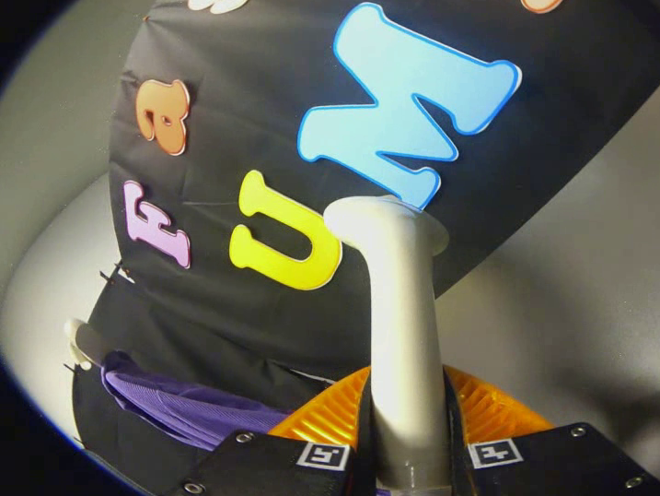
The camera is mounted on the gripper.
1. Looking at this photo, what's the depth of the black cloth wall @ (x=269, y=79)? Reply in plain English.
In camera coordinates, the black cloth wall @ (x=269, y=79) has a depth of 478 millimeters.
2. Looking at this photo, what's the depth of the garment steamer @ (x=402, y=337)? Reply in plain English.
In camera coordinates, the garment steamer @ (x=402, y=337) has a depth of 115 millimeters.
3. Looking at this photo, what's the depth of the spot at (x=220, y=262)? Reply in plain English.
In camera coordinates, the spot at (x=220, y=262) has a depth of 848 millimeters.
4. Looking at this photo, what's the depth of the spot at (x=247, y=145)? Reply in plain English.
In camera coordinates, the spot at (x=247, y=145) has a depth of 587 millimeters.
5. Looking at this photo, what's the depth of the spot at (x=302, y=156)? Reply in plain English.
In camera coordinates, the spot at (x=302, y=156) has a depth of 555 millimeters.
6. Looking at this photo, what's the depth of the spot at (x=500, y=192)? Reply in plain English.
In camera coordinates, the spot at (x=500, y=192) has a depth of 439 millimeters.
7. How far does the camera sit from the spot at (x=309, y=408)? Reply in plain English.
In this image, the depth of the spot at (x=309, y=408) is roughly 99 millimeters.
